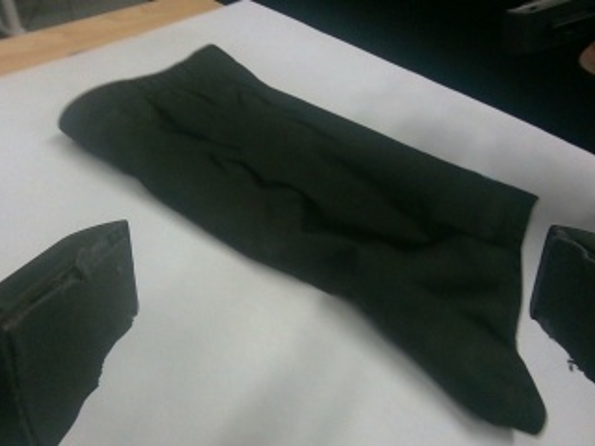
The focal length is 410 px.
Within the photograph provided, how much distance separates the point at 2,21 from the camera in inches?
59.77

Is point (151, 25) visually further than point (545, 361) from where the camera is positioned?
Yes

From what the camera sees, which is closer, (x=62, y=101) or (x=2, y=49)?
(x=62, y=101)

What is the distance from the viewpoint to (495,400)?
21.0 cm

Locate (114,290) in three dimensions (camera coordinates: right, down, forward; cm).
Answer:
(-3.6, 1.3, 8.0)

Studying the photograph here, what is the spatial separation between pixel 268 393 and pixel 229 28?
16.96 inches

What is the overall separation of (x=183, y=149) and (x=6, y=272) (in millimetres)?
137

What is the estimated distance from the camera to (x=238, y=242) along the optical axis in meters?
0.262

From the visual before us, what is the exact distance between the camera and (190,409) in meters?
0.193

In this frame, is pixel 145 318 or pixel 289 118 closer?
pixel 145 318

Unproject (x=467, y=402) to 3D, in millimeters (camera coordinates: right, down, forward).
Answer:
(92, 97, 217)

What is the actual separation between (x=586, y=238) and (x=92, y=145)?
297 millimetres

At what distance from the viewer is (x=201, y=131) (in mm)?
318

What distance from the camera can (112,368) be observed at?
198 millimetres

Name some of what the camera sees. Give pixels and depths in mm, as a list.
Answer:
- cloth (320, 210): 290 mm

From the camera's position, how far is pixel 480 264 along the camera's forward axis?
11.27 inches

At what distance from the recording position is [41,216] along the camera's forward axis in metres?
0.251

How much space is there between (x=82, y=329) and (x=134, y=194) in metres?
0.224
